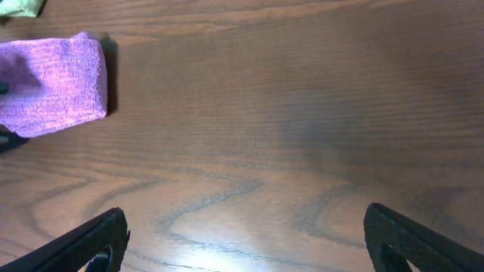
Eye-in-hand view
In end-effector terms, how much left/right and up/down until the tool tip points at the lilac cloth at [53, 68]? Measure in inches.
The gripper is lined up with the lilac cloth once it moves 8.8 inches left and 0.9 inches up.
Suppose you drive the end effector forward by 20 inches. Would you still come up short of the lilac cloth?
No.
